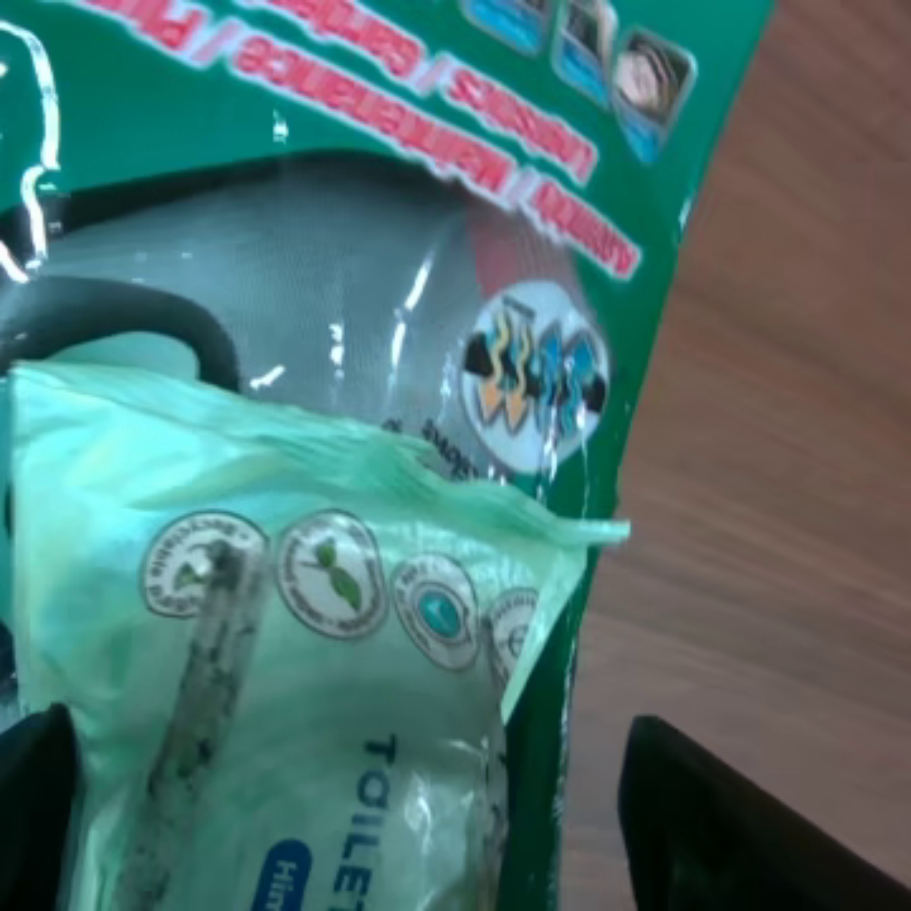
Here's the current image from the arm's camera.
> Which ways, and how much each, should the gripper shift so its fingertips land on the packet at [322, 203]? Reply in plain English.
0.4 centimeters left, 5.4 centimeters up and 5.4 centimeters forward to reach the packet at [322, 203].
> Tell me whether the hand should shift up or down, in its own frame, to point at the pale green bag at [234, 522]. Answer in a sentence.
In gripper coordinates, the vertical direction toward the pale green bag at [234, 522] is up.
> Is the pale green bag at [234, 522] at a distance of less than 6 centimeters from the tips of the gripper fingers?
Yes
